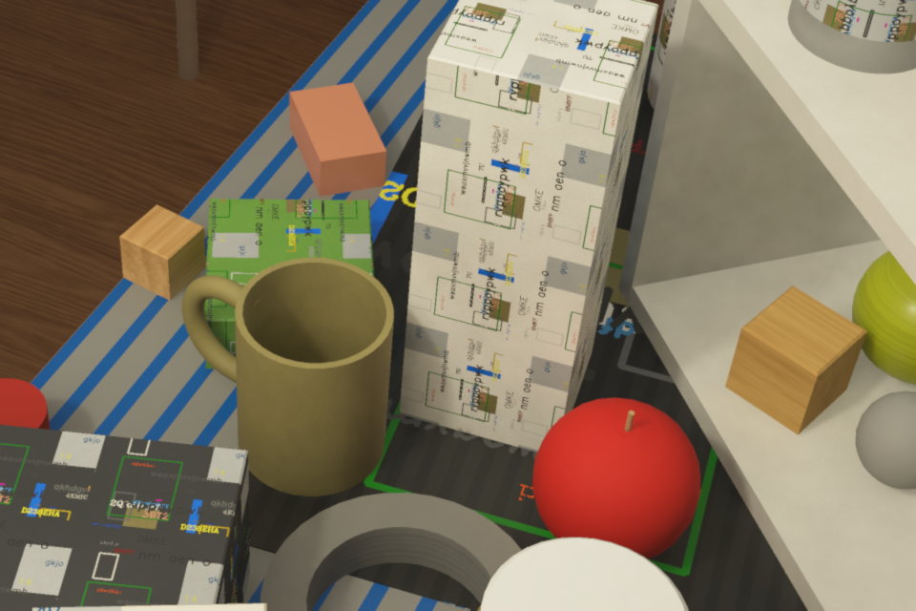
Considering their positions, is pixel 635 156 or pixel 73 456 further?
pixel 635 156

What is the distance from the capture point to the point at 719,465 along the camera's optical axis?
0.750 meters

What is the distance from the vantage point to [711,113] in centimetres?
74.7

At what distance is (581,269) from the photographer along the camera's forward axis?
66.6cm

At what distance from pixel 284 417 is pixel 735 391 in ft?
0.702

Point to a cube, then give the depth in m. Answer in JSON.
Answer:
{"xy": [795, 359], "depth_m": 0.728}

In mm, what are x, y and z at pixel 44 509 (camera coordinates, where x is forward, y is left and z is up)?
(606, 151, -74)

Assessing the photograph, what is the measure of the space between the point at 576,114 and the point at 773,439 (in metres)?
0.210

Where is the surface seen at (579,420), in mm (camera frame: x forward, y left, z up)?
(682, -50, -47)

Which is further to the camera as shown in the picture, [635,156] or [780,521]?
[635,156]

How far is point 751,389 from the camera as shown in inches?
29.75

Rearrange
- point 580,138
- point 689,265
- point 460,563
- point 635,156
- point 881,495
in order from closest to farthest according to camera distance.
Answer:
point 580,138 < point 460,563 < point 881,495 < point 689,265 < point 635,156

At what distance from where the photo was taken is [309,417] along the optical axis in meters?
0.683

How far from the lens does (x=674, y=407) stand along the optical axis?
774mm

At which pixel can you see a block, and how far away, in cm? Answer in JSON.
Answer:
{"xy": [337, 139], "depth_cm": 86.0}

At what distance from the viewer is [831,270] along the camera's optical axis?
83.3 cm

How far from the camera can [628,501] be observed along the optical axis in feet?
2.171

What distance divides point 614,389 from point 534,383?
0.242 ft

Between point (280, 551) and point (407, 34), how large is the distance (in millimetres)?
401
